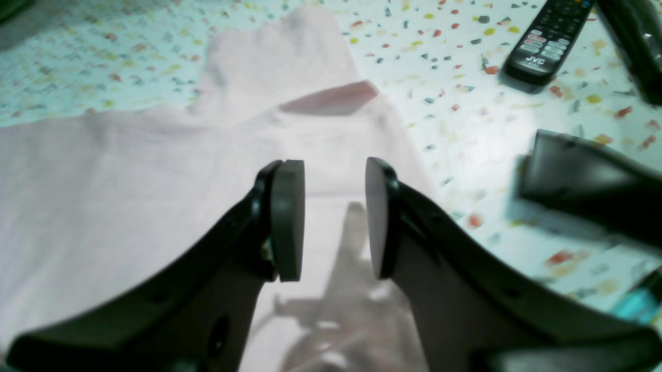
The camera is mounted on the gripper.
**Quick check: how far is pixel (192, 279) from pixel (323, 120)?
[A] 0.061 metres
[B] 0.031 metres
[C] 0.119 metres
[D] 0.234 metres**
[D]

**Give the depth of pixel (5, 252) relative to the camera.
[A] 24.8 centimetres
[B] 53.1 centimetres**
[A]

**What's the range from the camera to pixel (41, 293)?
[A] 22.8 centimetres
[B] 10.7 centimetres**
[A]

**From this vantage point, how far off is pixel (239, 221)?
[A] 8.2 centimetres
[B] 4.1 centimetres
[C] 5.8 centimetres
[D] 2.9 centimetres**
[A]

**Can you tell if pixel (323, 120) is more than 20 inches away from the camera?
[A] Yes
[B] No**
[B]

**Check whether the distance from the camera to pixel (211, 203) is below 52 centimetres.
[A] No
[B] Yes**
[B]

